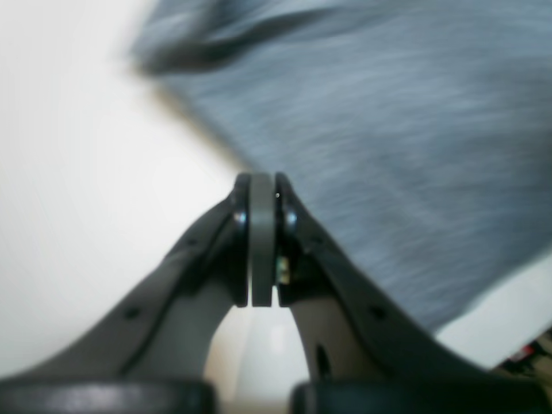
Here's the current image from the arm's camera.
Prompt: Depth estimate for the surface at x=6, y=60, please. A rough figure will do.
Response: 201 mm

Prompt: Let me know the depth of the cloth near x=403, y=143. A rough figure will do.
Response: 180 mm

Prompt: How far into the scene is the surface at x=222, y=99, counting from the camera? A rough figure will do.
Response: 185 mm

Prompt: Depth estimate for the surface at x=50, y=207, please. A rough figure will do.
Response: 205 mm

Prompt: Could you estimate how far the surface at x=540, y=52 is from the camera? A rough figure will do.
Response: 169 mm

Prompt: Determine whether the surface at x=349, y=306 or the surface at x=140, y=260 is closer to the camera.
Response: The surface at x=349, y=306

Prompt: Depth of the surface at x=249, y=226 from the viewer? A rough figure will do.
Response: 98 mm

